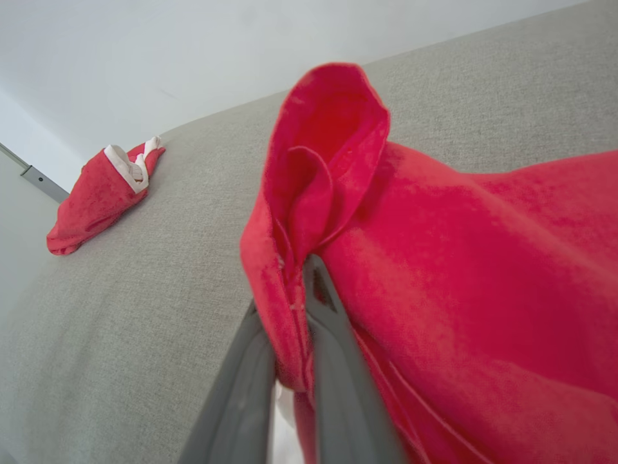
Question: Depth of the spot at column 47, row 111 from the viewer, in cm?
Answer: I'd estimate 89.7 centimetres.

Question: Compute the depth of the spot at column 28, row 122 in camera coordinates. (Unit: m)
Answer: Roughly 0.972 metres.

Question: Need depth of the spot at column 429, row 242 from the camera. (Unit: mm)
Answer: Somewhere near 137 millimetres.

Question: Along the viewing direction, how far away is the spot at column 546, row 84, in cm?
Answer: I'd estimate 18.8 centimetres.

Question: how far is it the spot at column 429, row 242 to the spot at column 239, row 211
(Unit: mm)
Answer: About 162 millimetres.

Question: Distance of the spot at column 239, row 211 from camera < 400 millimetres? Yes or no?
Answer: yes

